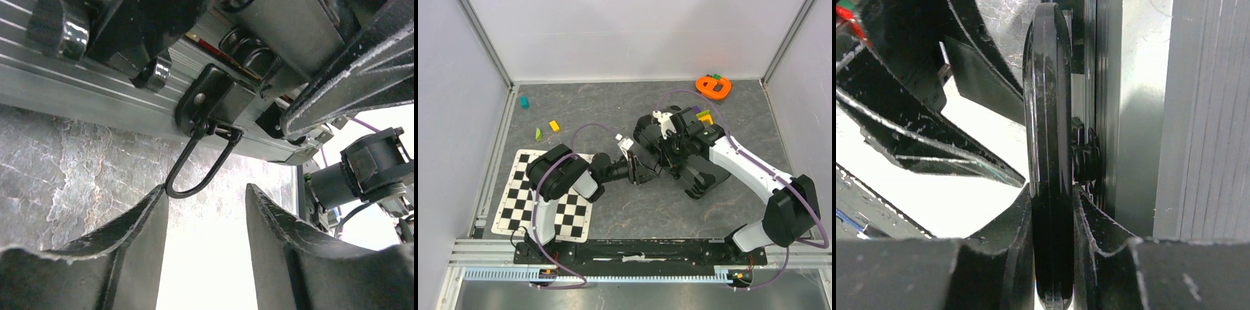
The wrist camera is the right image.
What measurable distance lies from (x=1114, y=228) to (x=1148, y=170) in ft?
0.144

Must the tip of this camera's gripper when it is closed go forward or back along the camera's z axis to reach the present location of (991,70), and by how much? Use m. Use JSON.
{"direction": "forward", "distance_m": 0.021}

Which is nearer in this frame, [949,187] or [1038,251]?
[1038,251]

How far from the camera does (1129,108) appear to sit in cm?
11.0

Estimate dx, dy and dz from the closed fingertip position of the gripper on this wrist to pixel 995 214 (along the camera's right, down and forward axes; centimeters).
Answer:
(-5.8, 4.9, 16.5)

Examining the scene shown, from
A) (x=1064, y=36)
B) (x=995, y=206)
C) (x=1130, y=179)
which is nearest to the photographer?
(x=1064, y=36)

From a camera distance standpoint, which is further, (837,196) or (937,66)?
(837,196)

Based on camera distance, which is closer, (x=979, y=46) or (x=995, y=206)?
(x=979, y=46)

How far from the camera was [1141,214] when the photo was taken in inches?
4.82

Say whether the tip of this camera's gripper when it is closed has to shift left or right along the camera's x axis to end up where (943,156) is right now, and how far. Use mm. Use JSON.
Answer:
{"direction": "left", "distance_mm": 68}

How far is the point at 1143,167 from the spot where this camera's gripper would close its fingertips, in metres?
0.050

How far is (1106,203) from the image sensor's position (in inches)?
5.12

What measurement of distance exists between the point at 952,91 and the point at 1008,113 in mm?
103

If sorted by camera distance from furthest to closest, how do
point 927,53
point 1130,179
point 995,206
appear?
1. point 995,206
2. point 927,53
3. point 1130,179

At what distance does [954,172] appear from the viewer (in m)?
0.193

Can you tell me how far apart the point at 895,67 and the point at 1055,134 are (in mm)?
103

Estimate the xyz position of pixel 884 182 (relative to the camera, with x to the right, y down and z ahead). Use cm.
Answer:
(-18.6, 3.2, 33.7)

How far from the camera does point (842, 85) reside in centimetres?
11.2

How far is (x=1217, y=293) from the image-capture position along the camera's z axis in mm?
29

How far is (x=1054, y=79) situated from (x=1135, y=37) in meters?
0.036

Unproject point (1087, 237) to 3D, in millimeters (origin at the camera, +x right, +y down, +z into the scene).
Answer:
(12, 23, 76)

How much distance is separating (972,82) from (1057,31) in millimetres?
110

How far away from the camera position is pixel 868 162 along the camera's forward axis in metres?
0.333

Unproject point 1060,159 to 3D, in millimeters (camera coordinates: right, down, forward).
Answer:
(6, 2, 98)

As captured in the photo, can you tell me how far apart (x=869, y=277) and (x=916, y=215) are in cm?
34.2

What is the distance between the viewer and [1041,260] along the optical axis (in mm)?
105

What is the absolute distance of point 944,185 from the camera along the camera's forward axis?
0.318 m
